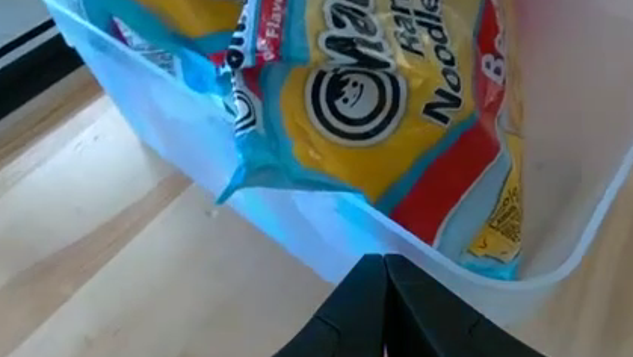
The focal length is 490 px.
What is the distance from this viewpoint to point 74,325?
0.516 ft

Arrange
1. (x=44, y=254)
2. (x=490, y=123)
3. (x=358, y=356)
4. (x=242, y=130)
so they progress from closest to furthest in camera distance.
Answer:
(x=358, y=356), (x=242, y=130), (x=490, y=123), (x=44, y=254)

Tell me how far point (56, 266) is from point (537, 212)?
0.566ft

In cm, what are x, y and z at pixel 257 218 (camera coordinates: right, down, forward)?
(-2.0, 1.4, 17.1)

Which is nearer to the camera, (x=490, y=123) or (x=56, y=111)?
(x=490, y=123)

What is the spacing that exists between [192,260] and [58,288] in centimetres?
4.4

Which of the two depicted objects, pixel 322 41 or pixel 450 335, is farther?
pixel 322 41

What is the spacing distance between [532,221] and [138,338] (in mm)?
141

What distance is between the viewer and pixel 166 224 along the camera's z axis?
0.593ft

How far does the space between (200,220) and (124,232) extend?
2.7 centimetres

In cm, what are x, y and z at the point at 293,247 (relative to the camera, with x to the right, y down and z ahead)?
(-0.7, 2.3, 16.5)

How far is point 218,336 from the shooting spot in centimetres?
15.3

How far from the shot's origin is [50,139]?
210mm

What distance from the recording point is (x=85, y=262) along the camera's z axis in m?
0.172

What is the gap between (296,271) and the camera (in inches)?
6.55

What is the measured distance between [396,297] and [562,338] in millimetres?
94

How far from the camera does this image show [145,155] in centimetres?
20.2

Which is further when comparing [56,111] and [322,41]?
[56,111]

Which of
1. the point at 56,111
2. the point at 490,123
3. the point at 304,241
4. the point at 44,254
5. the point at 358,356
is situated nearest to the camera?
the point at 358,356

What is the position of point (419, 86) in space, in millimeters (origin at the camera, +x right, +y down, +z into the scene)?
(22, -19, 104)

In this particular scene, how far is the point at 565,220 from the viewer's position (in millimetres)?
175

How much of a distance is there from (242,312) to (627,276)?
0.429ft

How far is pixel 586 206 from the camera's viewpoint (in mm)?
179
